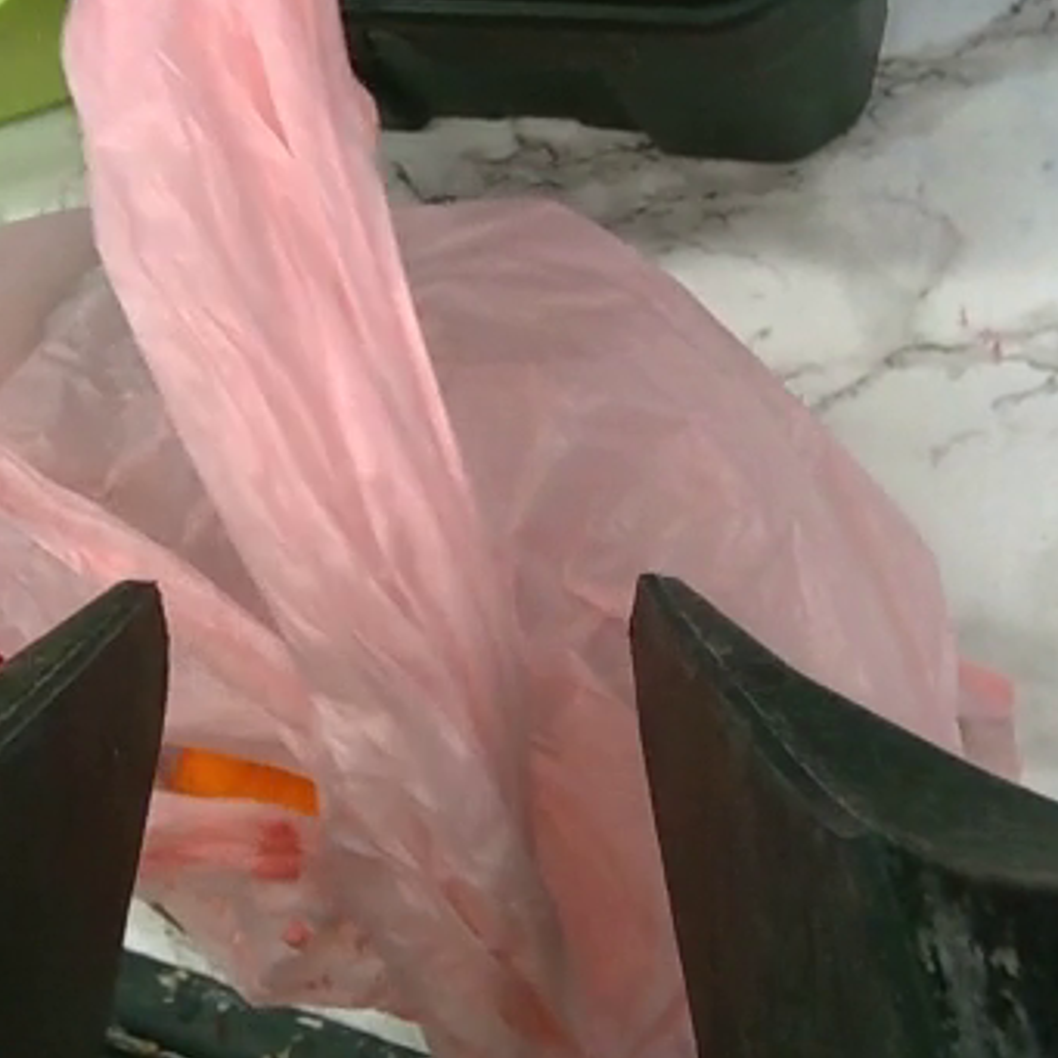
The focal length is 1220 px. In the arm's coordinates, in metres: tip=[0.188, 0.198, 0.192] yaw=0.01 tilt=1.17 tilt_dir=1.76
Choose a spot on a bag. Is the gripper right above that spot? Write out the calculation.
Bag: at (398, 445)
Spot straight below the gripper: (396, 611)
Offset right in the picture ≈ 0.004 m
Offset up in the picture ≈ 0.019 m
Picture right, in the arm's axes = (cos(yaw), sin(yaw)) = (cos(0.01), sin(0.01)) = (1.000, 0.010)
Picture up, in the arm's axes = (-sin(yaw), cos(yaw)) = (-0.010, 1.000)
Move = offset right · picture right + offset up · picture up = 0.004 · (1.000, 0.010) + 0.019 · (-0.010, 1.000) = (0.004, 0.019) m
New position = tip + move = (0.188, 0.198) + (0.004, 0.019) = (0.192, 0.217) m
Length of the move = √(0.004² + 0.019²) = 0.019 m
Lined up (within 0.02 m)? 0.019 < 0.02, so yes
